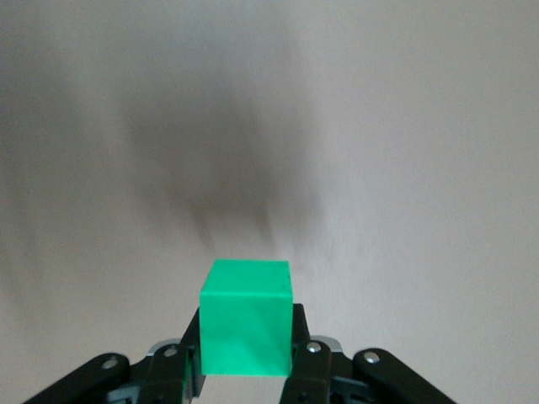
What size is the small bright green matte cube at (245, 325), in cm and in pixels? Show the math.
Physical size ≈ 4.8 cm
Edges: (244, 374), (247, 260)
Apparent size = √((247 - 244)² + (374 - 260)²) = 114 px
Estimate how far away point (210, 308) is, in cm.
11.7
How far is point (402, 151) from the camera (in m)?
0.221
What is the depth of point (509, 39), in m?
0.212
